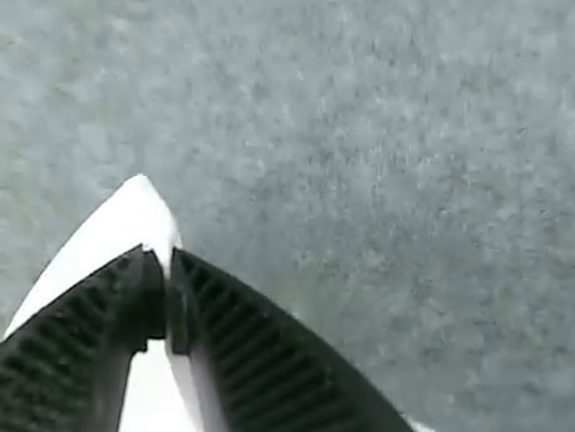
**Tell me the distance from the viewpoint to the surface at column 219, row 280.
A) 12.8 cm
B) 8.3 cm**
A

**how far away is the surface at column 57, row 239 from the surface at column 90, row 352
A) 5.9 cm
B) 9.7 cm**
B

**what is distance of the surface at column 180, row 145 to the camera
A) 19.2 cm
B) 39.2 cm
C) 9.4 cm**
A

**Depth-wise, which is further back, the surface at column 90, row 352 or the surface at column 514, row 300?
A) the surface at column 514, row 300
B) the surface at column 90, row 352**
A

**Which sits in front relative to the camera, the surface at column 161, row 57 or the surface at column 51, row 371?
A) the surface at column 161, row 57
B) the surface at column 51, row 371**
B

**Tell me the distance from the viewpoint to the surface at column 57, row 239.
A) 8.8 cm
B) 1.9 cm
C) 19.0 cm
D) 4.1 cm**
C

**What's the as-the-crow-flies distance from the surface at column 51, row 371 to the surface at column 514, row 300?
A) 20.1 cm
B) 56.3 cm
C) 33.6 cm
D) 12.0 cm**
D

